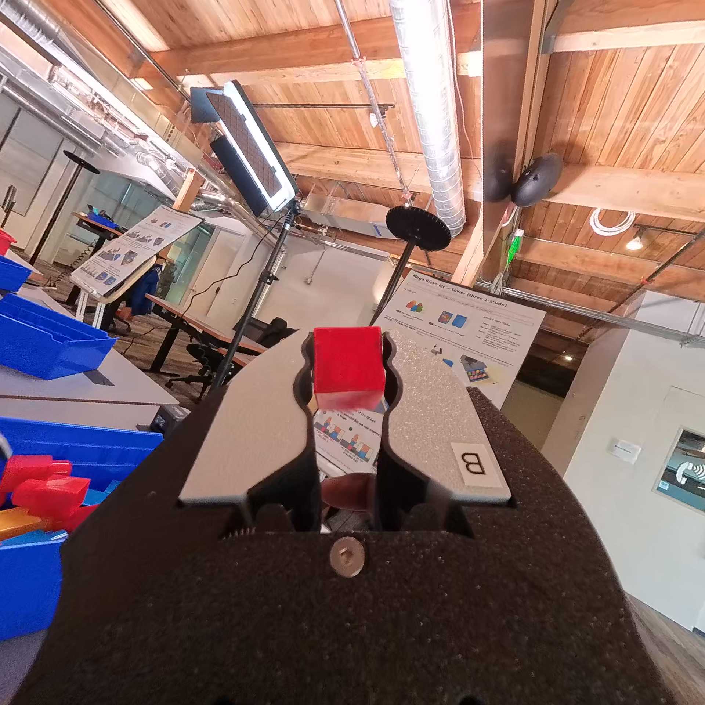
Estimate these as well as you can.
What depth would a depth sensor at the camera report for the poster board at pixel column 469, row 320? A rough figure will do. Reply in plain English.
Maybe 0.6 metres.
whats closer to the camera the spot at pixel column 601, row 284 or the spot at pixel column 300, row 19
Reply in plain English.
Pretty sure it's the spot at pixel column 300, row 19.
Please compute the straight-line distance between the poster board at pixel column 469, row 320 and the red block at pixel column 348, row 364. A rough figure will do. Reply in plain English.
I'd say 0.5 metres.
